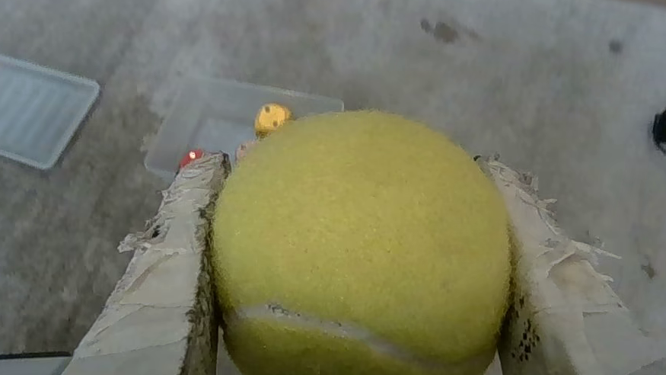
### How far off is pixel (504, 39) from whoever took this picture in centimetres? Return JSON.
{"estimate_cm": 86.8}

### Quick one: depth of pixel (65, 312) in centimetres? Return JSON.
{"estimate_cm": 70.5}

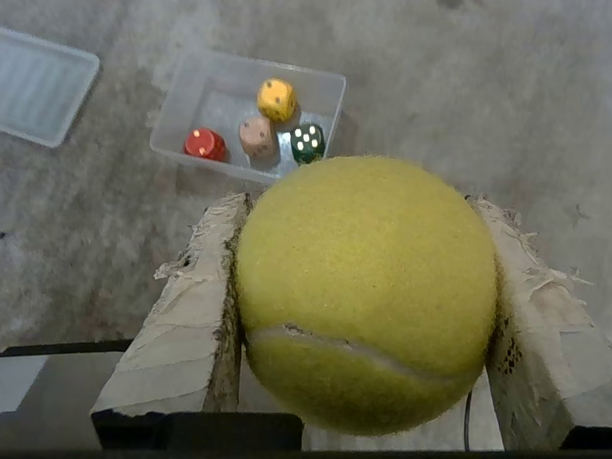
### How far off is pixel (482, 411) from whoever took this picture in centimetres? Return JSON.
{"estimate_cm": 58.2}

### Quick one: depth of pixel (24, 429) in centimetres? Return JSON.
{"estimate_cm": 40.8}

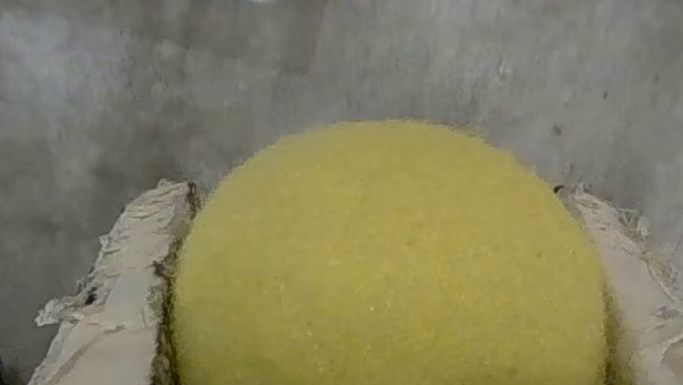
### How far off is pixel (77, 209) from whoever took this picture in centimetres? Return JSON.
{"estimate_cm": 55.4}

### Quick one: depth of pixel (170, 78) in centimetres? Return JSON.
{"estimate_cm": 54.5}

